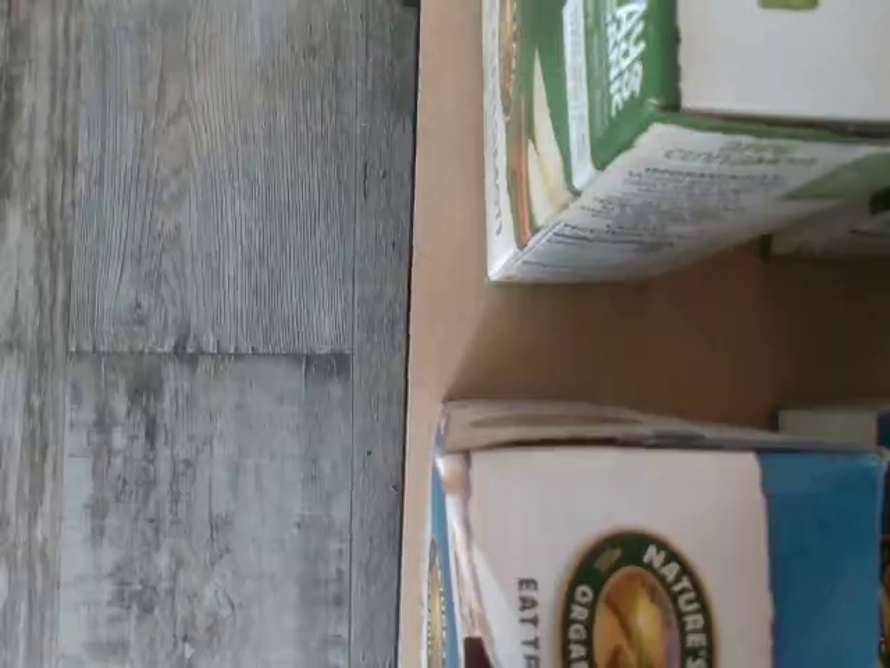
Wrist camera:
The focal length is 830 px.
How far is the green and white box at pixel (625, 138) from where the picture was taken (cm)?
about 13.8 centimeters
